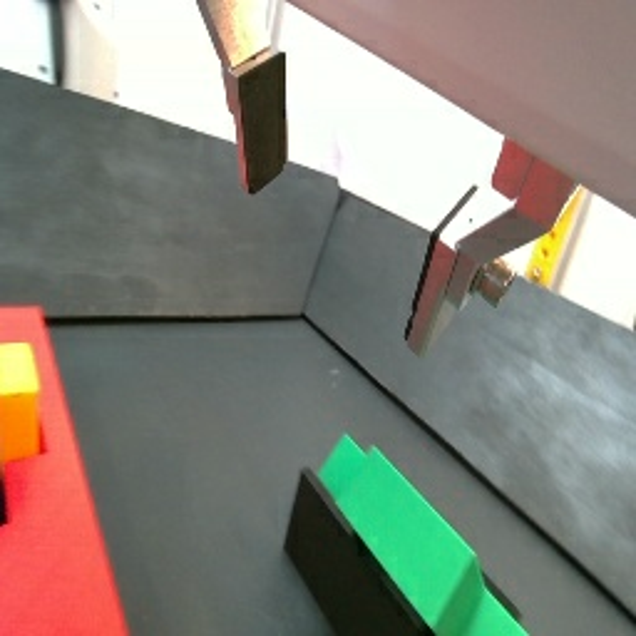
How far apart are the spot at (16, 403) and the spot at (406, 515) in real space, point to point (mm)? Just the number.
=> 185
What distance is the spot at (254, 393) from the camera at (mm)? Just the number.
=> 403
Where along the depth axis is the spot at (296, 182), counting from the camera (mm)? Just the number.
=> 643
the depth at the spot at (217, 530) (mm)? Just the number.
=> 259
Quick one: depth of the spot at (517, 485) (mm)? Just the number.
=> 380
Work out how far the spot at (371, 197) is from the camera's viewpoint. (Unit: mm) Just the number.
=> 784
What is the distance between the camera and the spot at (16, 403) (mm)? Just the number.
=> 177
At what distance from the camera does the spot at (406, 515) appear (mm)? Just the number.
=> 182
